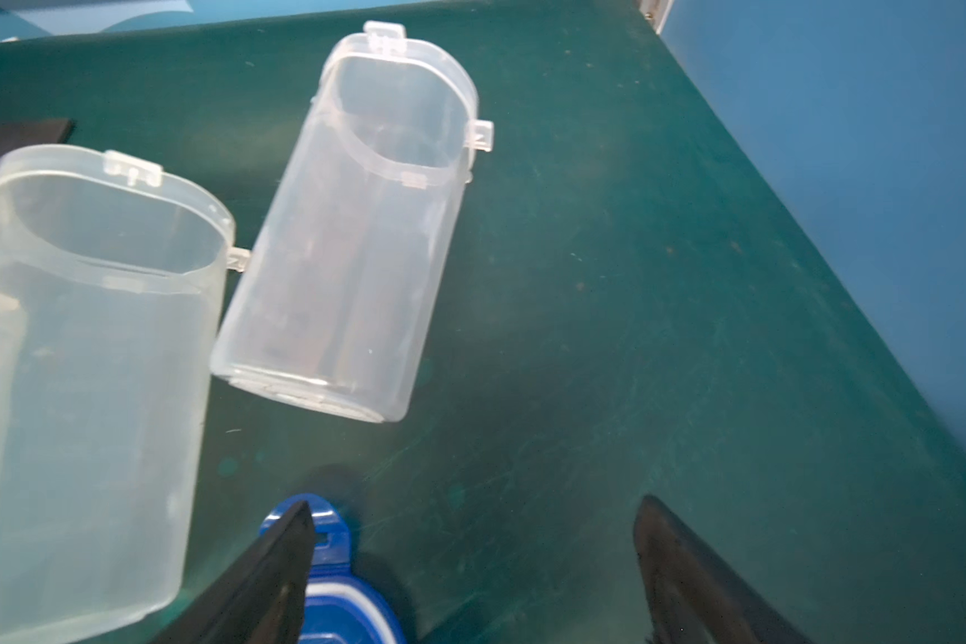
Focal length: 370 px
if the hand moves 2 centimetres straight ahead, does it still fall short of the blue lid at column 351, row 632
No

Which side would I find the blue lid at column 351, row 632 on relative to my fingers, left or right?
Left

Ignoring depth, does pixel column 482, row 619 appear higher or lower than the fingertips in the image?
Lower

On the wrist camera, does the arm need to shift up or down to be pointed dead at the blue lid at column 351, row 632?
Down

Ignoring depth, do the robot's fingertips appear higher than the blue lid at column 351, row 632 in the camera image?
Yes

